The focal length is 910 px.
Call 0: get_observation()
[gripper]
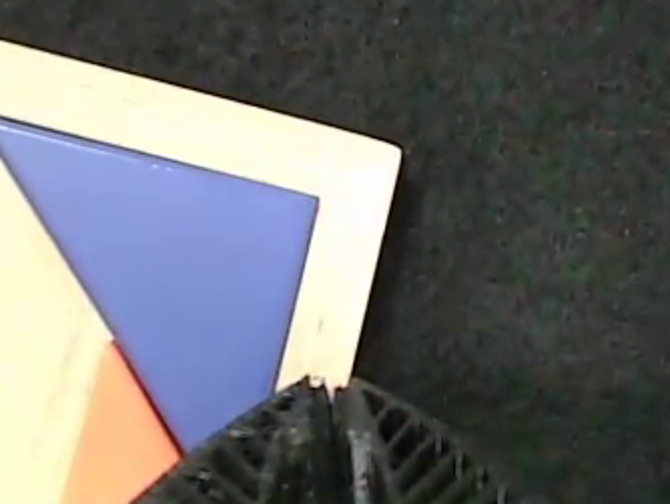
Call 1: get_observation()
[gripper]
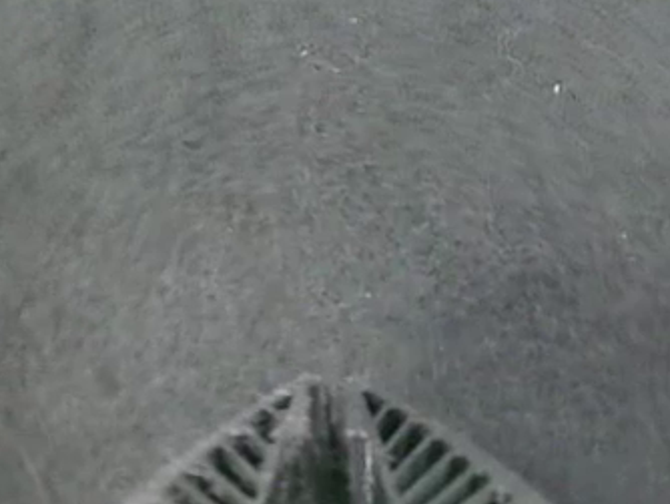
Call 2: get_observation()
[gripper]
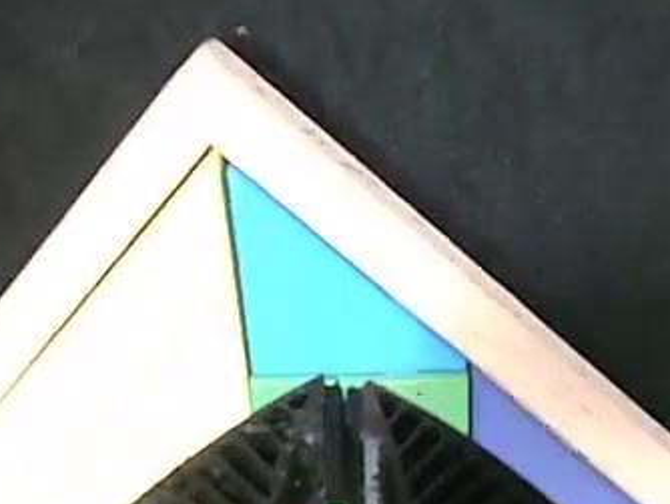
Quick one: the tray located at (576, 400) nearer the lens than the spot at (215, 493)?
No
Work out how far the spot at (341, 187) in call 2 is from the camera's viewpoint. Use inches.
Around 5.6 inches
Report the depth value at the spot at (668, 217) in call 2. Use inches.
Around 5.5 inches
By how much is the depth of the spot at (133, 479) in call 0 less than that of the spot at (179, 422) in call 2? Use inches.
0.9 inches
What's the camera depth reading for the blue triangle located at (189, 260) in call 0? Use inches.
Around 5.4 inches
